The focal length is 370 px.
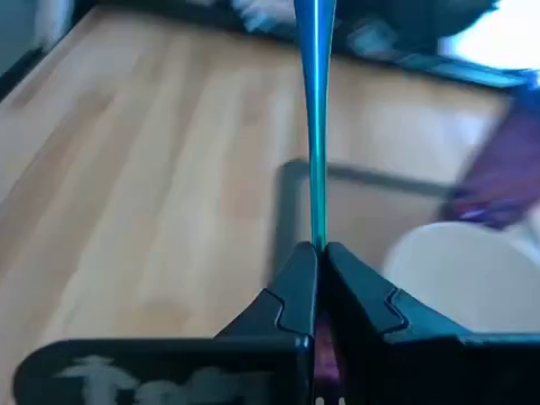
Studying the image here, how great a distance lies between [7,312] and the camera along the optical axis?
25.3 cm

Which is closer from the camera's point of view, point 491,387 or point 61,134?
point 491,387

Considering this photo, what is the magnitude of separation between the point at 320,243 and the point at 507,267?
0.236 m

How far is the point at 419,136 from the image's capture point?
0.461 m

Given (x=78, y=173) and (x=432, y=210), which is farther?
(x=432, y=210)

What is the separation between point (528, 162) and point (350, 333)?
0.274 meters

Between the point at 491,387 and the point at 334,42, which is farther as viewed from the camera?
the point at 334,42

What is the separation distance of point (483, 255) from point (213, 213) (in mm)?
225

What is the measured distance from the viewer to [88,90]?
0.414m

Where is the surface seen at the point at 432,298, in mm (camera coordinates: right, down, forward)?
(127, 75, 278)

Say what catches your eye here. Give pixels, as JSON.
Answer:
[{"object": "blue-handled utensil", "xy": [316, 124]}]

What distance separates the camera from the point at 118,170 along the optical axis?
347 millimetres

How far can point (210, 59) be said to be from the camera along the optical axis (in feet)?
1.636

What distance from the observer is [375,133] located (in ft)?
1.480

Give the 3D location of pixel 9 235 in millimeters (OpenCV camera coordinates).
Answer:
(-199, 25, 289)

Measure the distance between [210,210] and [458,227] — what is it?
8.14 inches

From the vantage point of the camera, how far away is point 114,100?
0.410 metres

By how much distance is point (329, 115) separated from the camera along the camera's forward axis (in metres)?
0.461
